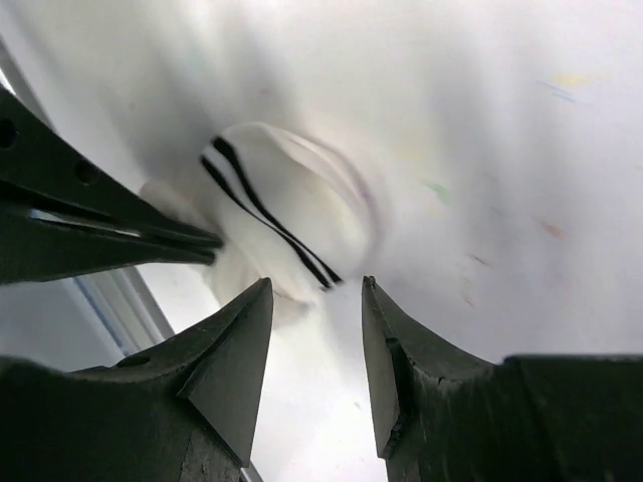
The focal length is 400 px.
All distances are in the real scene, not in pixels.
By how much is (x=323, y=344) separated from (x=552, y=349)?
11.1cm

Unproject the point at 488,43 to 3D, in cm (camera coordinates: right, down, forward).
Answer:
(4.6, -5.7, 11.4)

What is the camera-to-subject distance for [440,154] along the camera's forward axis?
137mm

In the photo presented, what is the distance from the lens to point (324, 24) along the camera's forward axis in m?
0.133

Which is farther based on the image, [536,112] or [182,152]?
[182,152]

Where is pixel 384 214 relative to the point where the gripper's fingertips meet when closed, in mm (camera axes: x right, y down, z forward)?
(27, -28, 10)

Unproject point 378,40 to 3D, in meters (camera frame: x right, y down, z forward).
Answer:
(0.016, -0.065, 0.128)

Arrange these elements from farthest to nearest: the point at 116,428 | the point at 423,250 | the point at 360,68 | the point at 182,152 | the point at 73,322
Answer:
the point at 73,322 > the point at 182,152 > the point at 423,250 > the point at 360,68 > the point at 116,428

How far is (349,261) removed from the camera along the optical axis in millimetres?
178

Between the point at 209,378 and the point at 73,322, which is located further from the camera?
the point at 73,322

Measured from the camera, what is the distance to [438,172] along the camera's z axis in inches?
5.52

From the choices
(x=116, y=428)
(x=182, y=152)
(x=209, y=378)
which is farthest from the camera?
(x=182, y=152)

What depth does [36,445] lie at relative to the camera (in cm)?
3.8

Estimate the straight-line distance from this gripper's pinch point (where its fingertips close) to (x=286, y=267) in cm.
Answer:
4.9

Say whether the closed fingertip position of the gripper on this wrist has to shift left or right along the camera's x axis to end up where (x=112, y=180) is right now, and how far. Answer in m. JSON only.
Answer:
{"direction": "left", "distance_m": 0.072}

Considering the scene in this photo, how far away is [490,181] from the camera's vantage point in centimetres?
13.4

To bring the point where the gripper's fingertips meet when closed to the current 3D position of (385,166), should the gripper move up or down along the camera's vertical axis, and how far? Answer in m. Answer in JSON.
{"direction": "up", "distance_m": 0.046}

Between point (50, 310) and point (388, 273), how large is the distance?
0.356m

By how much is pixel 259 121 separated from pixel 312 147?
2.6 centimetres

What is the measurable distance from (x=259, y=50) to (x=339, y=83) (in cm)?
3.5

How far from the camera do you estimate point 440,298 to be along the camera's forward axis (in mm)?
166

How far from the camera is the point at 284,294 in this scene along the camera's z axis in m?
0.209

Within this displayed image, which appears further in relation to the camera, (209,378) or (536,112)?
(536,112)

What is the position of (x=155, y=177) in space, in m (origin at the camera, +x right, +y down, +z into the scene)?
(-0.094, -0.033, 0.213)

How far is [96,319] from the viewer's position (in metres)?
0.326

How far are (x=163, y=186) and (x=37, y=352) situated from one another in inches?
15.30
